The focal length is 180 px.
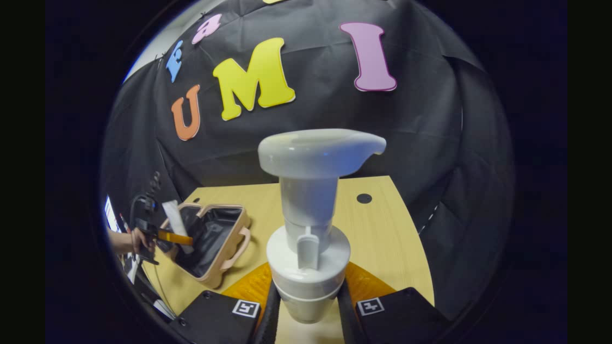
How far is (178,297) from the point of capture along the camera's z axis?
11.63 inches

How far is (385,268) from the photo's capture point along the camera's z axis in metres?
0.338

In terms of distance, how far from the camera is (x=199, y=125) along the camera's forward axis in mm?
765

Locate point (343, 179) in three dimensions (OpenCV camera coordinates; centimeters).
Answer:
(16.0, 3.3, 75.1)

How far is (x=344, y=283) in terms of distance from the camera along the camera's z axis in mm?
90

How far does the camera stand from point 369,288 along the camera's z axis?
0.261 ft

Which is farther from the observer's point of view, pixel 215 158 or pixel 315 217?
pixel 215 158

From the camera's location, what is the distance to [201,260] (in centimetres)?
42.2

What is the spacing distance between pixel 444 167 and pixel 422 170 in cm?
12.9

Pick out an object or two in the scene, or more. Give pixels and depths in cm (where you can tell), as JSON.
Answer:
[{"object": "suitcase", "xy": [214, 238], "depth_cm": 51.4}, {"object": "wooden table", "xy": [382, 243], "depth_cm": 41.4}, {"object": "white pump bottle", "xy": [309, 221], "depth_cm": 6.7}, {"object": "tube", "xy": [177, 224]}]

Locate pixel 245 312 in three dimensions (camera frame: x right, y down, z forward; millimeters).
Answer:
(-28, 72, 53)

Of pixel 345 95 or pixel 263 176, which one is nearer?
pixel 345 95

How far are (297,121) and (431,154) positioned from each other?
0.584 metres

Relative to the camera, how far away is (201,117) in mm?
738

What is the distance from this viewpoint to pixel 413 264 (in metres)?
0.323

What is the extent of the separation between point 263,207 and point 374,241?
43.7 cm

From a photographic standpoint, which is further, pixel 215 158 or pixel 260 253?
pixel 215 158

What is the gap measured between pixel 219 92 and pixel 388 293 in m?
0.883
